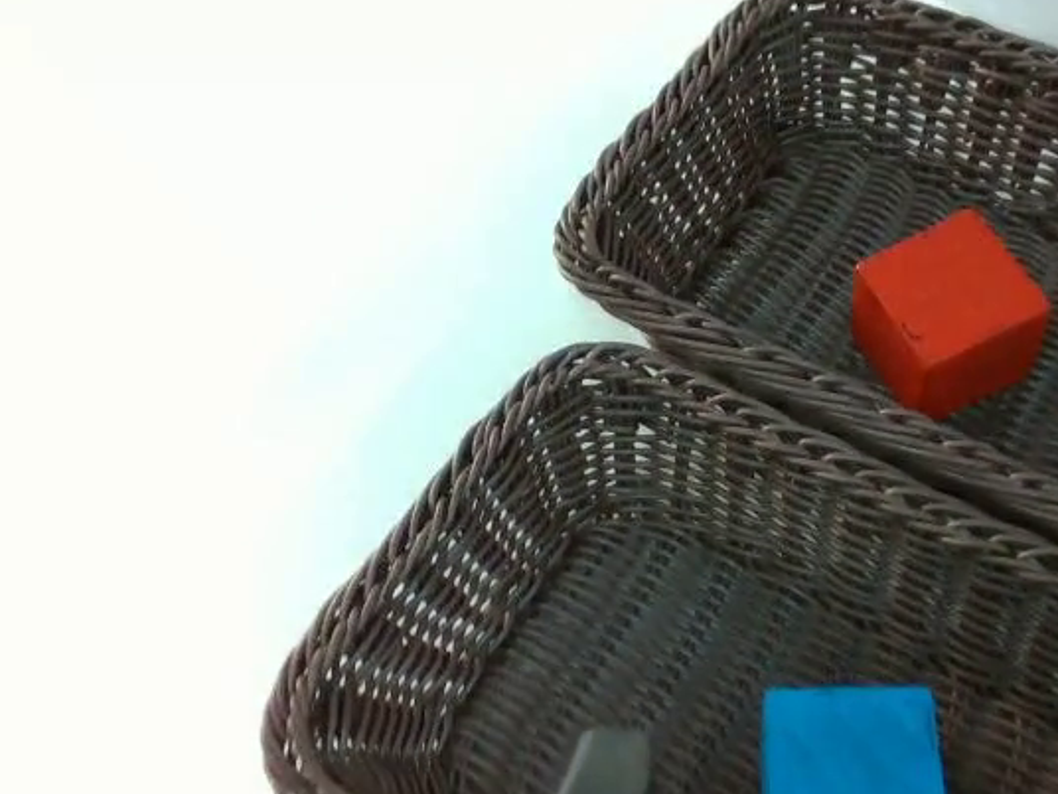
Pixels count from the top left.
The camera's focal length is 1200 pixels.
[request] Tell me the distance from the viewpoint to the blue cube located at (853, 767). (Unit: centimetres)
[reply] Approx. 34.5 centimetres.
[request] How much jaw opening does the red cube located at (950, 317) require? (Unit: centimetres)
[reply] Approx. 6.3 centimetres.
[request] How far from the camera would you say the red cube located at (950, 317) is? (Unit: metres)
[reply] Approx. 0.418 metres.
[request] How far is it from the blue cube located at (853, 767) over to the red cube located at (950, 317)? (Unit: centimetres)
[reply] Approx. 16.4 centimetres.
